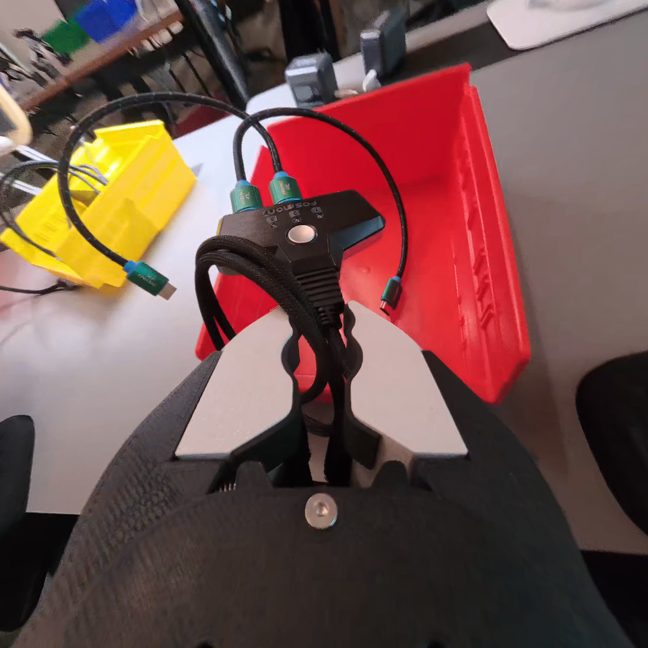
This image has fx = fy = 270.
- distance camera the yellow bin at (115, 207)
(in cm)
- 43.9 cm
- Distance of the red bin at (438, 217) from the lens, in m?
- 0.309 m
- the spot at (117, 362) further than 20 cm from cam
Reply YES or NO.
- YES
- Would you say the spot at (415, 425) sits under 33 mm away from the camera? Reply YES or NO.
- NO
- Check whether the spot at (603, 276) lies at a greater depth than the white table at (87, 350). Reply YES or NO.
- NO
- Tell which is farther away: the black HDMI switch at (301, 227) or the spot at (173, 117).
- the spot at (173, 117)
